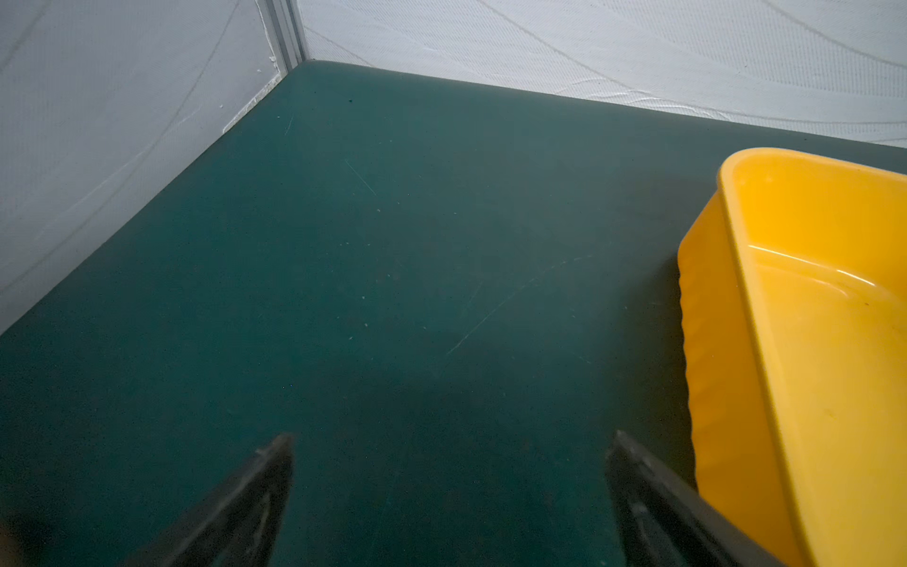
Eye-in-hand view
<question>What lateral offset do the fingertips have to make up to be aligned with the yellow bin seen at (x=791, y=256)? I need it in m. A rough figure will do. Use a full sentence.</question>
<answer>The horizontal offset in the image from the tool tip to the yellow bin seen at (x=791, y=256) is 0.24 meters to the right.</answer>
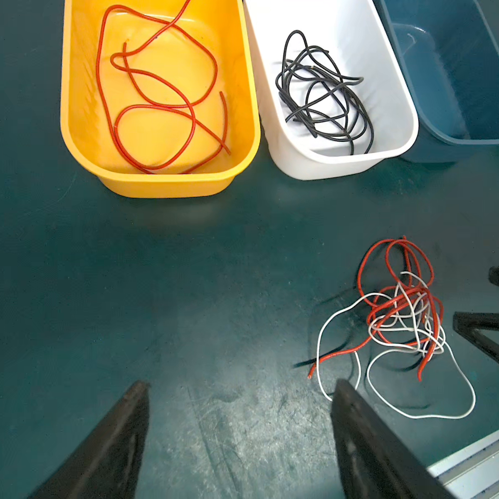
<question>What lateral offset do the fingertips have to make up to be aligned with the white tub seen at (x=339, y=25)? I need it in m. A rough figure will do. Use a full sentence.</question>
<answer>The horizontal offset in the image from the tool tip to the white tub seen at (x=339, y=25) is 0.14 meters to the right.</answer>
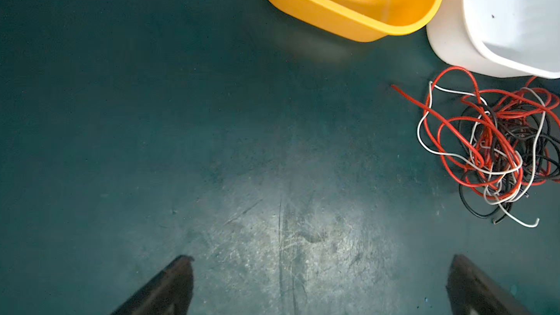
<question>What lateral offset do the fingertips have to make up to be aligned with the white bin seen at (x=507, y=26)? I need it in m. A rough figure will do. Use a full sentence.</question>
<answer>The horizontal offset in the image from the tool tip to the white bin seen at (x=507, y=26) is 0.24 meters to the right.</answer>
